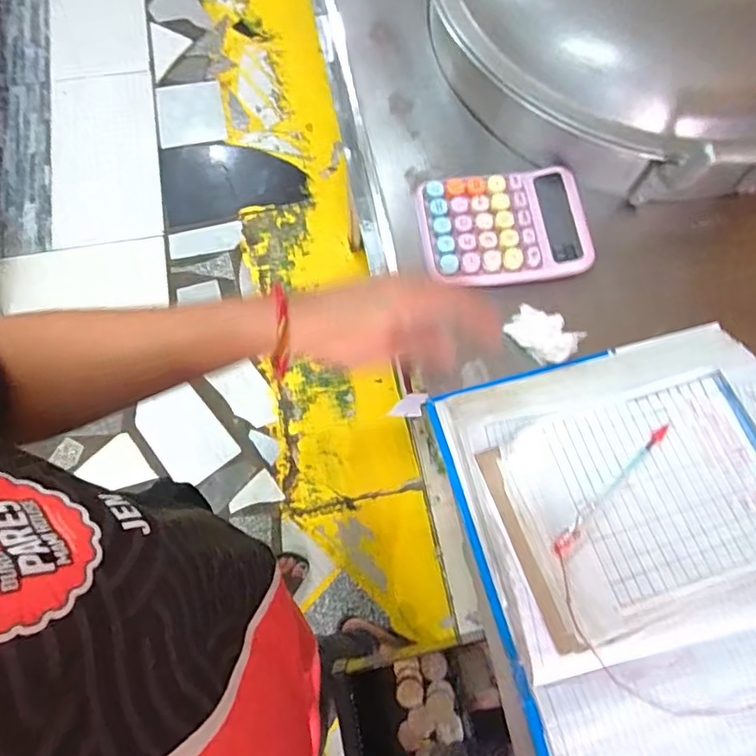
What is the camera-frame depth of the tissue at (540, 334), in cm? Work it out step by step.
Opposite edges: (514, 314), (572, 355)
True size across the view ≈ 6.2 cm
Apparent size = √((572 - 514)² + (355 - 314)²) = 71 px
Focal length ≈ 550 px
Depth = focal length · true size / apparent size = 550 · 6.2 / 71 = 48.0 cm
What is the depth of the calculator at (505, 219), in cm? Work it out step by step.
Opposite edges: (421, 237), (587, 219)
True size across the view ≈ 15.1 cm
Apparent size = √((587 - 421)² + (237 - 219)²) = 167 px
Depth = focal length · true size / apparent size = 550 · 15.1 / 167 = 49.7 cm
